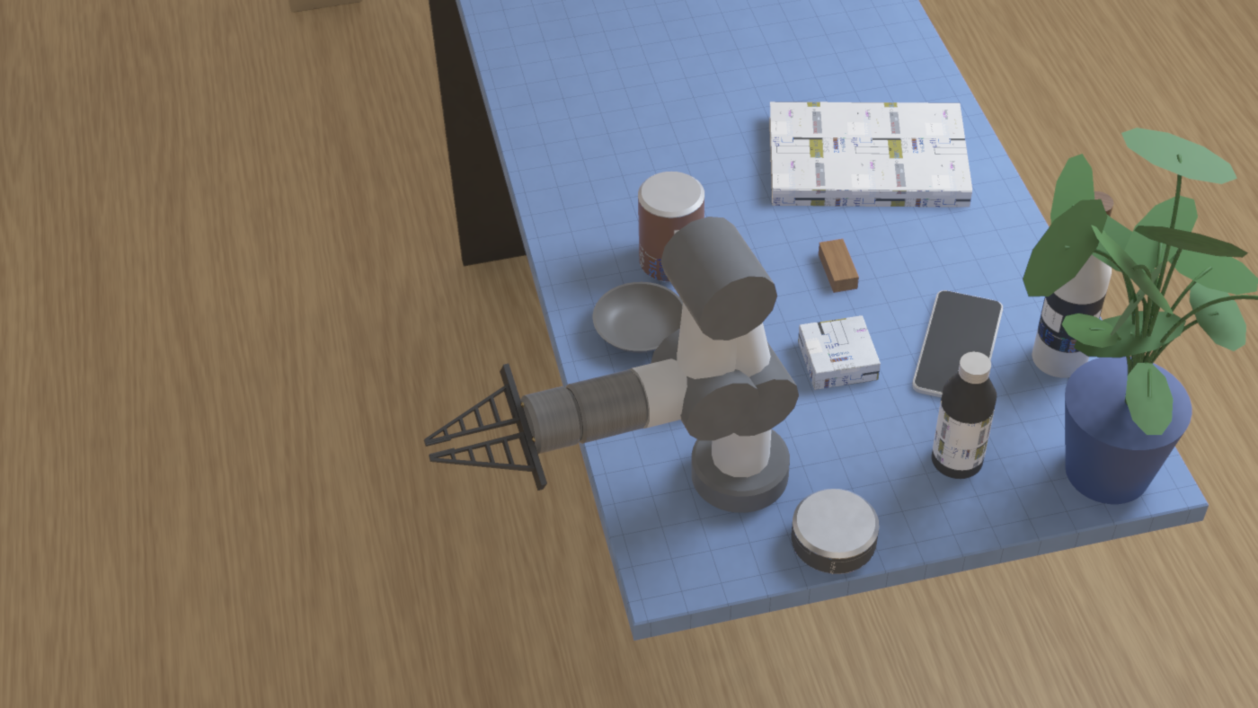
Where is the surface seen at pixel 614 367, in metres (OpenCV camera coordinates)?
(-0.016, 0.015, 1.899)

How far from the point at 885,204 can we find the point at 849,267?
132mm

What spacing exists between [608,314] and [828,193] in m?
0.31

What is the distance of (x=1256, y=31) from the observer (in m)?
3.67

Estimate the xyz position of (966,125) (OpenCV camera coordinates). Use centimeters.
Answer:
(41.8, -28.3, 215.6)

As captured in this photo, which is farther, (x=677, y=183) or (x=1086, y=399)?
(x=677, y=183)

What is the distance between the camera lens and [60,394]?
3051 millimetres

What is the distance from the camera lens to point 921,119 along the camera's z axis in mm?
2125

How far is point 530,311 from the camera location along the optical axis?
10.380 ft

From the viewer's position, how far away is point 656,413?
1611 millimetres

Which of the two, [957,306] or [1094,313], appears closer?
[1094,313]

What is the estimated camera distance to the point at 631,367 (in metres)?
1.90

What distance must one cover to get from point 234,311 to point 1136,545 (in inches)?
64.16

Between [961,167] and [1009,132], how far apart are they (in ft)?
4.80

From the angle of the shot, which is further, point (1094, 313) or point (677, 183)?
point (677, 183)

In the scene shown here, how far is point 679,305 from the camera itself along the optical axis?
1.93 m

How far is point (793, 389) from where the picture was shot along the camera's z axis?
165.5cm
